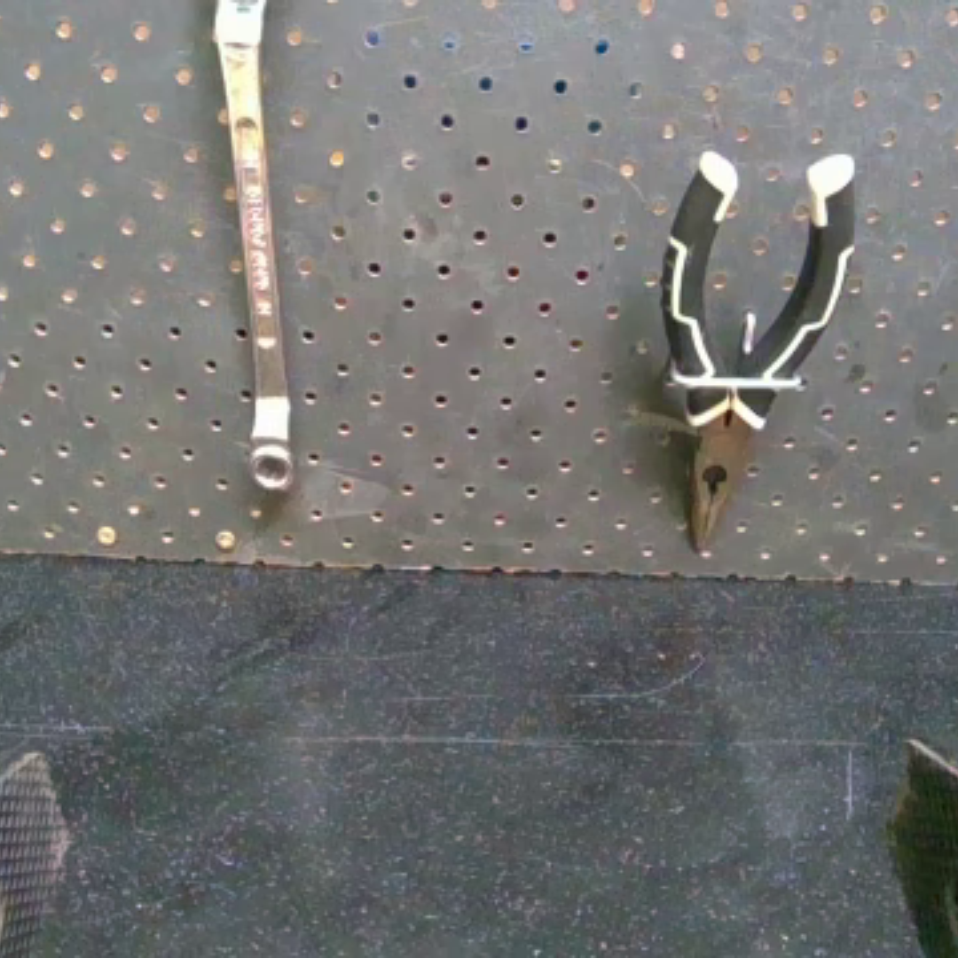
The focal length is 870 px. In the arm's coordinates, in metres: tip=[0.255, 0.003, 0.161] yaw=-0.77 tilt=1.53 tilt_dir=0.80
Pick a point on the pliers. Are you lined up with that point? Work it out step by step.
Pliers: pixel (733, 387)
Spot straight below the gripper: below the picture
Gap right in the picture ≈ 0.087 m
Gap up in the picture ≈ 0.219 m
Picture right, in the arm's axes = (cos(yaw), sin(yaw)) = (cos(-0.77), sin(-0.77)) = (0.718, -0.696)
Picture up, in the arm's axes = (-sin(yaw), cos(yaw)) = (0.696, 0.718)
Move = gap right × picture right + gap up × picture up = 0.087 × (0.718, -0.696) + 0.219 × (0.696, 0.718) = (0.215, 0.097) m
Target = tip + move = (0.255, 0.003) + (0.215, 0.097) = (0.470, 0.100) m
Distance to move = √(0.215² + 0.097²) = 0.236 m
Lined up (within 0.02 m)? 0.236 ≥ 0.02, so no
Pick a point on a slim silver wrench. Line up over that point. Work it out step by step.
Slim silver wrench: pixel (248, 160)
Spot straight below the gripper: below the picture
Gap right in the picture ≈ -0.087 m
Gap up in the picture ≈ 0.242 m
Picture right, in the arm's axes = (cos(yaw), sin(yaw)) = (cos(-0.77), sin(-0.77)) = (0.718, -0.696)
Picture up, in the arm's axes = (-sin(yaw), cos(yaw)) = (0.696, 0.718)
Move = gap right × picture right + gap up × picture up = -0.087 × (0.718, -0.696) + 0.242 × (0.696, 0.718) = (0.106, 0.234) m
Target = tip + move = (0.255, 0.003) + (0.106, 0.234) = (0.361, 0.237) m
Distance to move = √(0.106² + 0.234²) = 0.257 m
Lined up before moving (within 0.02 m)? 0.257 ≥ 0.02, so no
